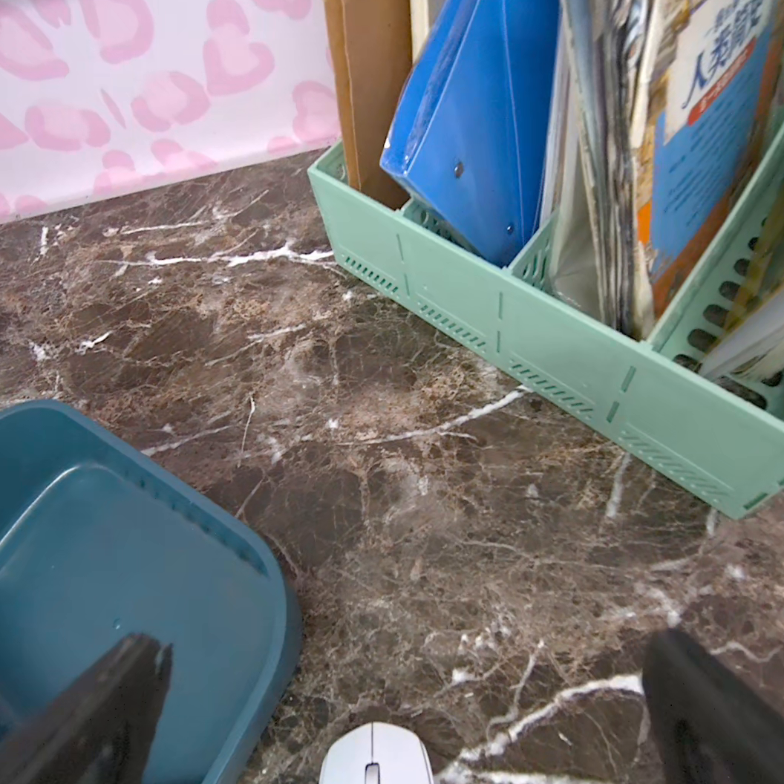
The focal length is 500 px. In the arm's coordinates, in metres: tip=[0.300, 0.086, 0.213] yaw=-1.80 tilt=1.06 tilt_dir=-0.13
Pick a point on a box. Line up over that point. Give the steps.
Box: at (52, 609)
Going straight down, the gripper lands at: (461, 709)
Gap right in the picture ≈ -0.255 m
Gap up in the picture ≈ 0.048 m
Picture right, in the arm's axes = (cos(yaw), sin(yaw)) = (cos(-1.80), sin(-1.80)) = (-0.227, -0.974)
Picture up, in the arm's axes = (-sin(yaw), cos(yaw)) = (0.974, -0.227)
Move = gap right × picture right + gap up × picture up = -0.255 × (-0.227, -0.974) + 0.048 × (0.974, -0.227) = (0.105, 0.237) m
Goal = tip + move = (0.300, 0.086) + (0.105, 0.237) = (0.405, 0.323) m
Distance to move = √(0.105² + 0.237²) = 0.259 m
Already lined up (within 0.02 m)? 0.259 ≥ 0.02, so no
